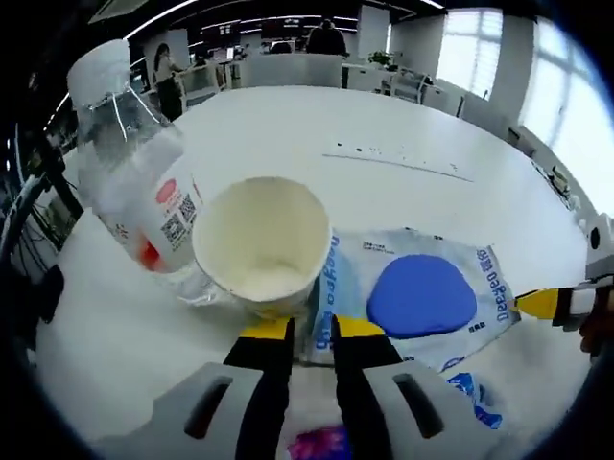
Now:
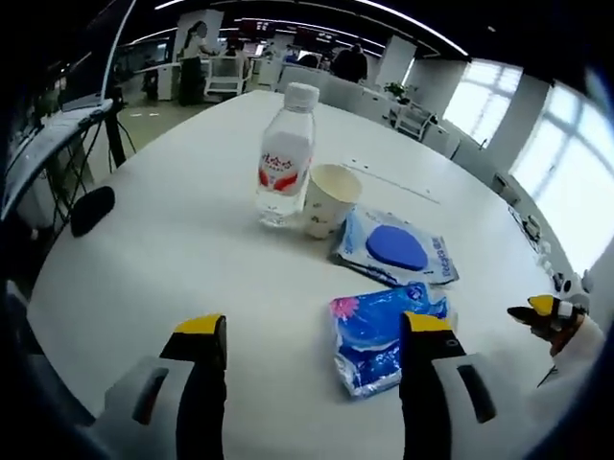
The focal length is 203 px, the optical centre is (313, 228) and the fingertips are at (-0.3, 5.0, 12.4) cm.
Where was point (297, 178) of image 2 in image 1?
[157, 247]
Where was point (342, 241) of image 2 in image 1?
[314, 328]
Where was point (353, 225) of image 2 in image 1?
[338, 279]
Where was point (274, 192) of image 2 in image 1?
[150, 273]
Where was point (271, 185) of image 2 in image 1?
[140, 264]
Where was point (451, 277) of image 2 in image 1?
[510, 321]
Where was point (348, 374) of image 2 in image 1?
out of view
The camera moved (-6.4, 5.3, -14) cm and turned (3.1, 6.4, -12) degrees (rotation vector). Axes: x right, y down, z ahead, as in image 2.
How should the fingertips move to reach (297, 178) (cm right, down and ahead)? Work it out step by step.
In image 1: (157, 247)
Lens distortion: too large to triangulate
Depth by eye ≈ 20.8 cm
Right of the camera = (x - centre x) · depth / focal length = (297 - 313) · 20.8 / 203 = -1.6 cm
Down from the camera = (y - centre y) · depth / focal length = (178 - 228) · 20.8 / 203 = -5.1 cm
From the fingertips = (right, down, depth) - fingertips = (-1.6, -5.1, 20.8) - (-0.3, 5.0, 12.4) = (-1.3, -10.1, 8.4) cm
Between the fingers? no
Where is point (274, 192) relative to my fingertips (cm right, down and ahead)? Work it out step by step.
In image 1: (150, 273)
Lens distortion: too large to triangulate
Depth by eye ≈ 21.8 cm
Right of the camera = (x - centre x) · depth / focal length = (274 - 313) · 21.8 / 203 = -4.2 cm
Down from the camera = (y - centre y) · depth / focal length = (192 - 228) · 21.8 / 203 = -3.9 cm
From the fingertips = (right, down, depth) - fingertips = (-4.2, -3.9, 21.8) - (-0.3, 5.0, 12.4) = (-3.9, -8.9, 9.4) cm
Between the fingers? no
